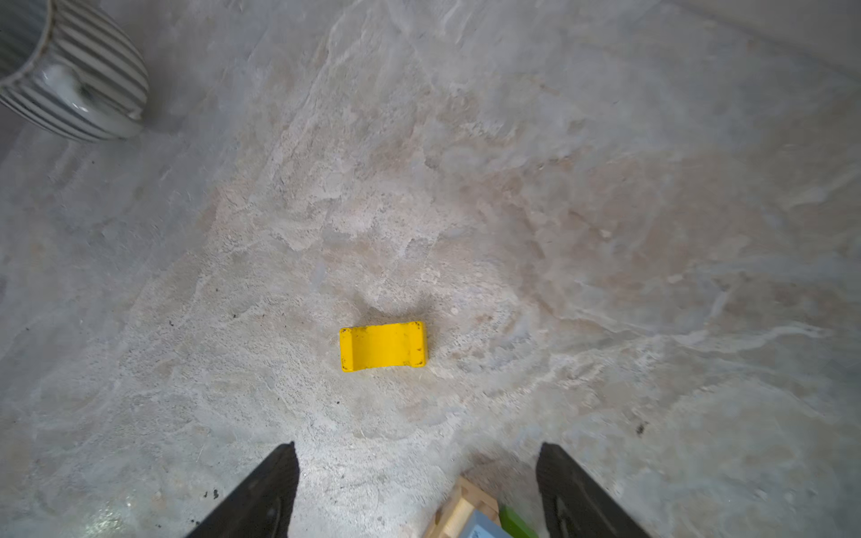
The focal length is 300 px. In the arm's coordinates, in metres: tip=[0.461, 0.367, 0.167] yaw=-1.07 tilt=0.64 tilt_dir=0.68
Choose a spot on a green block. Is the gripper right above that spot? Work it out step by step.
Green block: at (512, 522)
Where the gripper would land: (435, 391)
Error right in the image ≈ 0.051 m
Error up in the image ≈ -0.076 m
Image right, in the arm's axes = (cos(yaw), sin(yaw)) = (cos(-1.07), sin(-1.07)) = (0.480, -0.877)
Image up, in the arm's axes = (-sin(yaw), cos(yaw)) = (0.877, 0.480)
Move = error right × image right + error up × image up = 0.051 × (0.480, -0.877) + (-0.076) × (0.877, 0.480) = (-0.042, -0.081) m
New position = tip + move = (0.461, 0.367) + (-0.042, -0.081) = (0.419, 0.286) m
Distance to move = √((-0.042)² + (-0.081)²) = 0.091 m
Lined up (within 0.02 m)? 0.091 ≥ 0.02, so no
